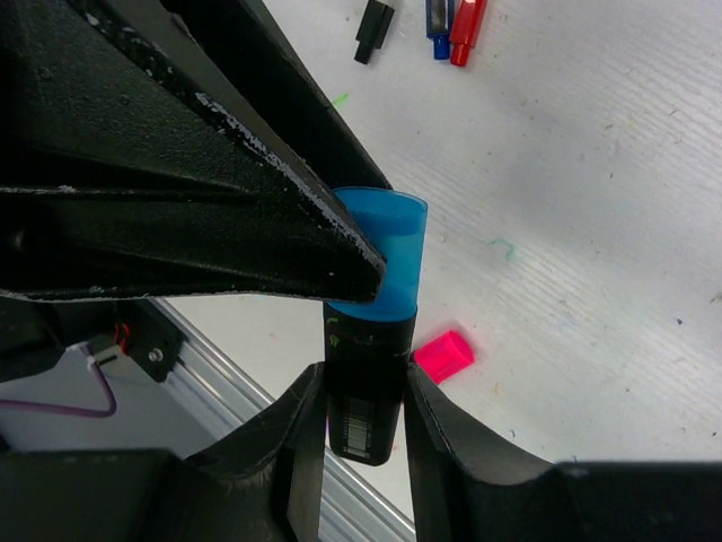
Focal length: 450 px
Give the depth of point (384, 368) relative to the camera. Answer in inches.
5.2
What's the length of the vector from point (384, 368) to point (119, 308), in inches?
15.4
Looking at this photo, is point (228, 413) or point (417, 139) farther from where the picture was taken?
point (228, 413)
